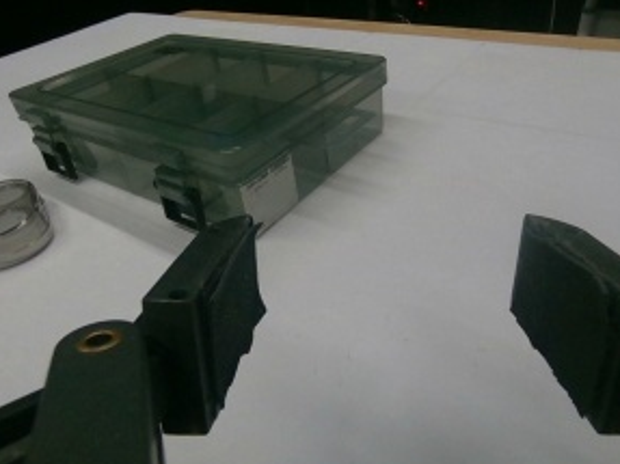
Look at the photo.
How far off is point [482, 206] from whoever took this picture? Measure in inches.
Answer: 8.9
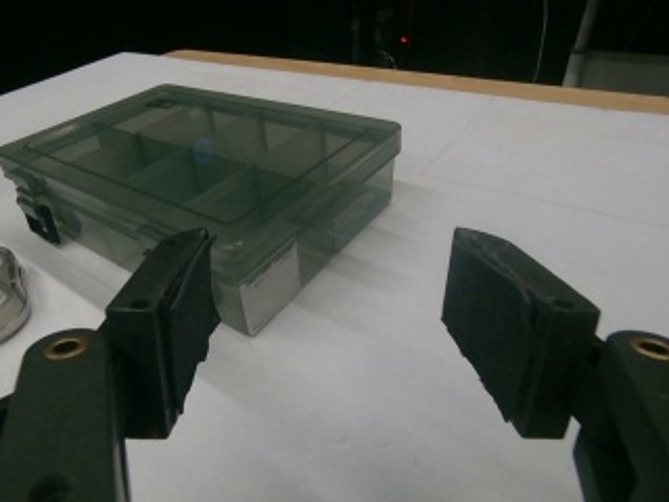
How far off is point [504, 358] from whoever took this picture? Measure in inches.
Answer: 3.3
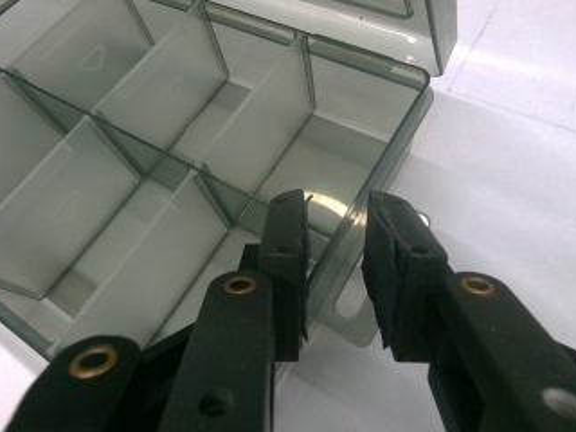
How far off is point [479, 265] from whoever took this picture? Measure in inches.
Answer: 5.3
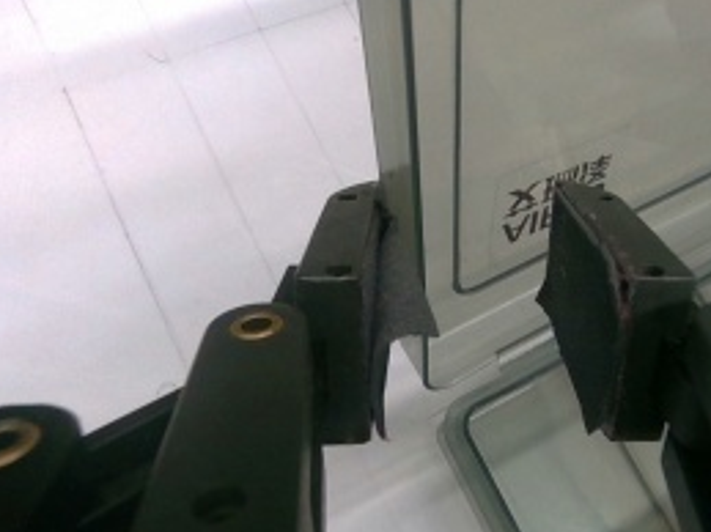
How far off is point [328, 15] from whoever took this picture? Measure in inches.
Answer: 8.0
